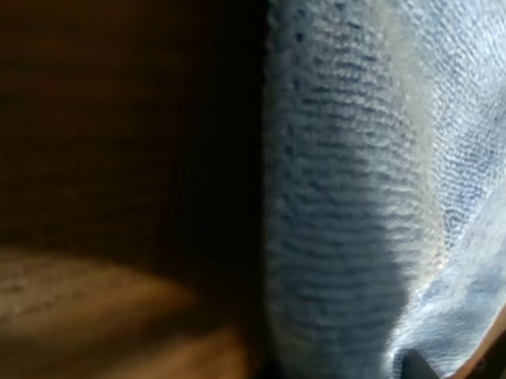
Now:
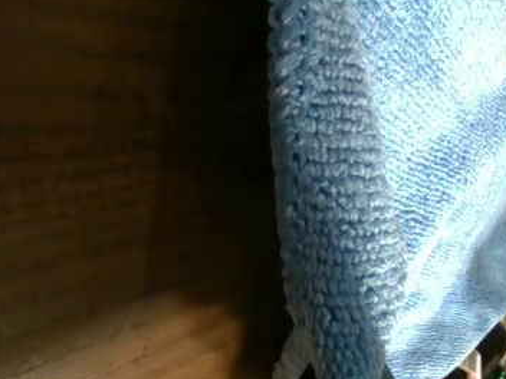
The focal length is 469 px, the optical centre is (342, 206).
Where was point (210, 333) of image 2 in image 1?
[217, 363]
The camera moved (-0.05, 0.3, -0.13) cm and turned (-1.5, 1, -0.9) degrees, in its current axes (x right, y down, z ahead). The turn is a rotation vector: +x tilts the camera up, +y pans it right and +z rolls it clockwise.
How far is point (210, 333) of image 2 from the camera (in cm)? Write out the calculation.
In image 1: (217, 363)
Lens distortion: small
With the camera's turn undone = (217, 363) rotated by (1.5, -1, 0.9) degrees = (207, 348)
Shift in y = 348 − 333 = 15 px
Pixels from centre = 348 − 206 = 142 px
Depth = (focal length × move down − pixels from centre × move ahead) ÷ shift = (469 × 0.3 − 142 × (-0.13)) ÷ 15 = (140.7 − (-18.46)) ÷ 15 = 159.16 ÷ 15 = 10.6 cm
